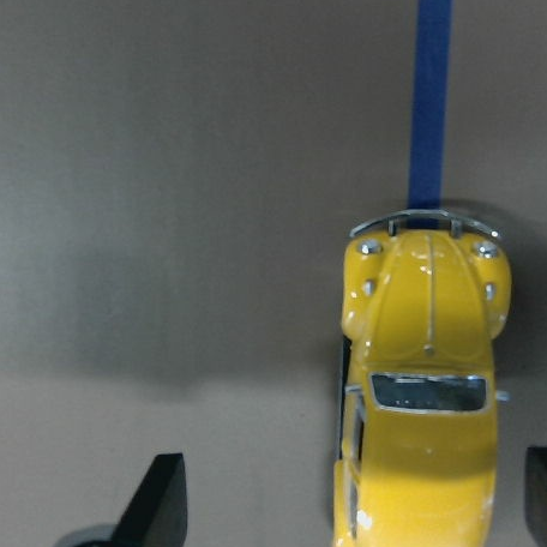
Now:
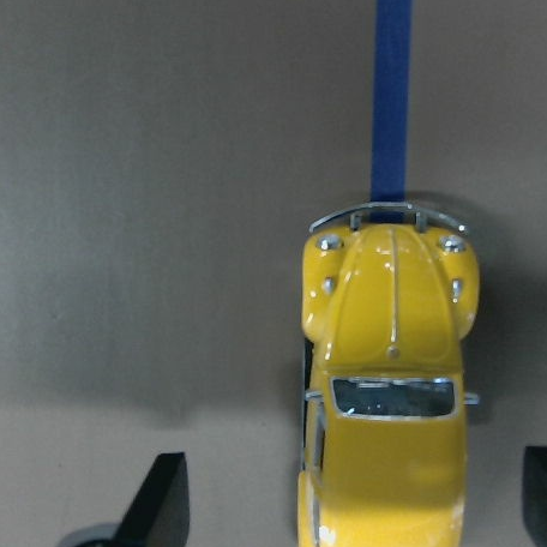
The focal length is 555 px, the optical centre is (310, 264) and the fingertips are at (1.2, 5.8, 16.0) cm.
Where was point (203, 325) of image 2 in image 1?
[246, 319]
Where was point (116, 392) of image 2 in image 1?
[161, 374]
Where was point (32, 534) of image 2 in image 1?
[82, 513]
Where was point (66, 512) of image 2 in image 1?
[115, 491]
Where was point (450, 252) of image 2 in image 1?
[483, 257]
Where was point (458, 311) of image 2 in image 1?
[491, 313]
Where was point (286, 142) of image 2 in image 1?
[328, 151]
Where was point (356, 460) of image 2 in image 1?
[394, 449]
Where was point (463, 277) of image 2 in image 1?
[496, 281]
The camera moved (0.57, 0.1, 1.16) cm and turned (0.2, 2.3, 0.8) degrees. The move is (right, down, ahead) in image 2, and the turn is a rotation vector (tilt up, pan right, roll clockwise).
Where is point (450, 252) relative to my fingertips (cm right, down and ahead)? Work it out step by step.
In image 1: (483, 257)
Lens distortion: small
Corrected for the turn = (483, 257) rotated by (-0.2, -2.3, -0.8) degrees = (459, 257)
Disparity in x = 459 − 450 = 9 px, too small to triangulate
Depth by eye ≈ 14.5 cm
Right of the camera = (x − centre x) × depth ÷ focal length = (450 − 310) × 14.5 ÷ 555 = 3.7 cm
Down from the camera = (y − centre y) × depth ÷ focal length = (252 − 264) × 14.5 ÷ 555 = -0.3 cm
From the fingertips = (right, down, depth) − fingertips = (3.7, -0.3, 14.5) − (1.2, 5.8, 16.0) = (2.5, -6.1, -1.5) cm
Between the fingers? no
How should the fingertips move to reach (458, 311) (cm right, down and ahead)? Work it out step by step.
In image 1: (491, 313)
Lens distortion: small
Corrected for the turn = (491, 313) rotated by (-0.2, -2.3, -0.8) degrees = (467, 312)
Disparity in x = 467 − 458 = 9 px, too small to triangulate
Depth by eye ≈ 14.3 cm
Right of the camera = (x − centre x) × depth ÷ focal length = (458 − 310) × 14.3 ÷ 555 = 3.8 cm
Down from the camera = (y − centre y) × depth ÷ focal length = (311 − 264) × 14.3 ÷ 555 = 1.2 cm
From the fingertips = (right, down, depth) − fingertips = (3.8, 1.2, 14.3) − (1.2, 5.8, 16.0) = (2.6, -4.6, -1.7) cm
Between the fingers? no
